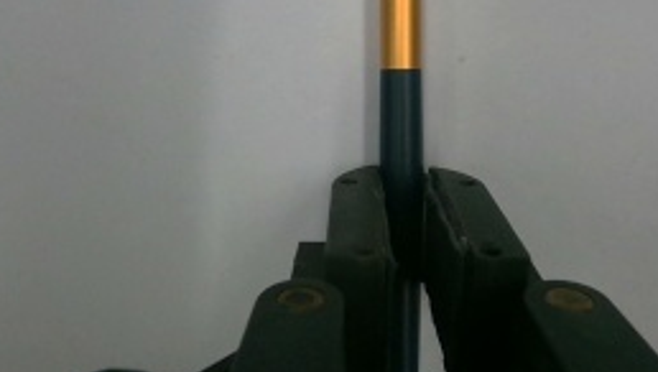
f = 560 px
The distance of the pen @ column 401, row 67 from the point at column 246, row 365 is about 6cm.
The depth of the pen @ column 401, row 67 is 10cm.
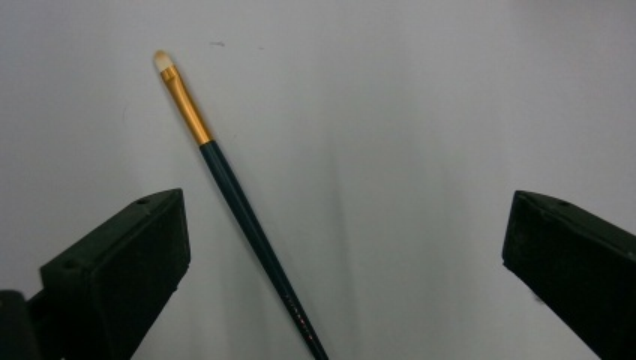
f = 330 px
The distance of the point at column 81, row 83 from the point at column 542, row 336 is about 25cm.
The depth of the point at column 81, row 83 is 13cm.
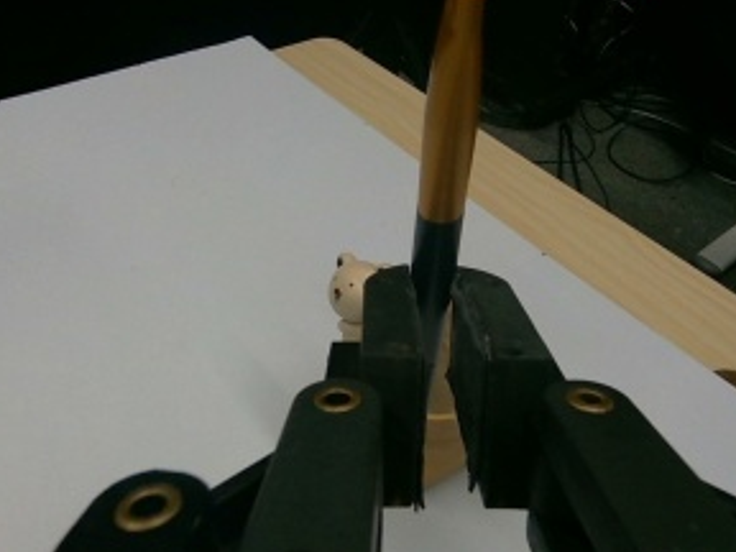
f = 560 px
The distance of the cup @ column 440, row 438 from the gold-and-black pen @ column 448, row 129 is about 17cm.
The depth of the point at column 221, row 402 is 29cm.
